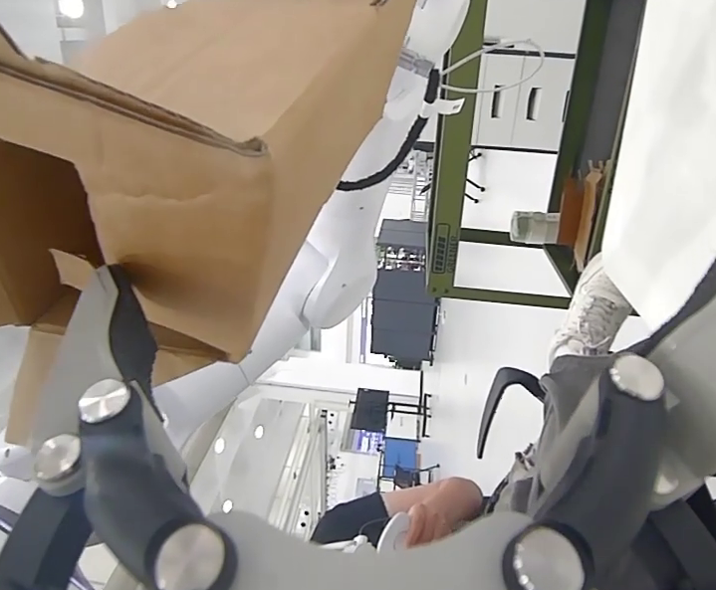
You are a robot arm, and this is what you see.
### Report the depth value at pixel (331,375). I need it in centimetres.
From the viewpoint of this photo, pixel (331,375) is 497.1 centimetres away.

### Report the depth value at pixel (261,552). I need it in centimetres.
From the viewpoint of this photo, pixel (261,552) is 6.5 centimetres away.

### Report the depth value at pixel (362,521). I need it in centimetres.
From the viewpoint of this photo, pixel (362,521) is 87.7 centimetres away.

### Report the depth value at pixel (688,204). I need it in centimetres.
From the viewpoint of this photo, pixel (688,204) is 36.2 centimetres away.

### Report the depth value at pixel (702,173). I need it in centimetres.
From the viewpoint of this photo, pixel (702,173) is 34.0 centimetres away.

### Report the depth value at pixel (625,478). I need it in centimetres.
From the viewpoint of this photo, pixel (625,478) is 6.7 centimetres away.

